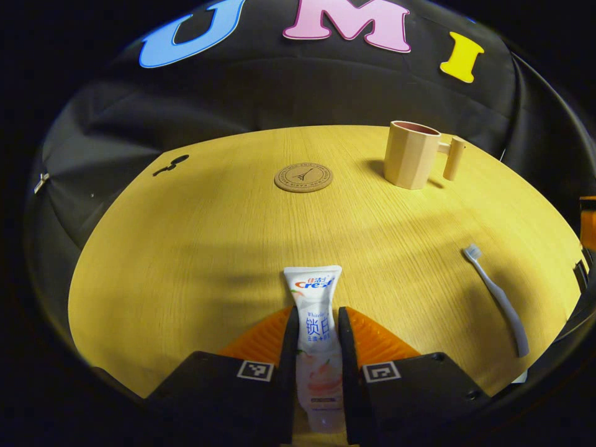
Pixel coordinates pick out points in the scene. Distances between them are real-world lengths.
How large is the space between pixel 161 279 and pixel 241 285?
104 millimetres

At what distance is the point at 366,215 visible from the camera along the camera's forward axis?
0.231 metres

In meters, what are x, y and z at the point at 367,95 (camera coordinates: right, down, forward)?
(0.189, -0.430, 0.444)

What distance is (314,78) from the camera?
39.6cm

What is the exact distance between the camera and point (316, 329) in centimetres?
11.6

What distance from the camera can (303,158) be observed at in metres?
0.375

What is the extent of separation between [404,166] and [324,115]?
39.5 centimetres

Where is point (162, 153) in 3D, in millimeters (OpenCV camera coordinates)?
(-475, -271, 527)

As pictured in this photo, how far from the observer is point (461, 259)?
0.162 metres

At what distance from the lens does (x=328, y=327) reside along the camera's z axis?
0.117 meters

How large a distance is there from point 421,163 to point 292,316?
27.0 centimetres

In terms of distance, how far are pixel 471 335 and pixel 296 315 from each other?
163 millimetres

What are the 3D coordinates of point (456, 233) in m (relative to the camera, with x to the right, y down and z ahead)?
(0.197, 0.013, 0.191)

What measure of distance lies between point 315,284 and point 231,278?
0.083 meters

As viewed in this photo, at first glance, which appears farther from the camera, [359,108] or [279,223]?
[359,108]

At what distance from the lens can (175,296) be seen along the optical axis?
0.163 meters

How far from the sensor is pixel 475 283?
13.6 centimetres

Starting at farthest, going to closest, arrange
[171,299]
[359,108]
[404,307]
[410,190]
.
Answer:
1. [359,108]
2. [410,190]
3. [171,299]
4. [404,307]

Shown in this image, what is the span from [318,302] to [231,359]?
3.38 inches

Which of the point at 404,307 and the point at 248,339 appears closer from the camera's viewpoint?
the point at 248,339

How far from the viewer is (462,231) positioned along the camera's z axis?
0.627ft

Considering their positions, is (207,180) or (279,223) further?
(207,180)

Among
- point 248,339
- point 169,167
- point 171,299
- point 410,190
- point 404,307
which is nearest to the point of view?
point 248,339
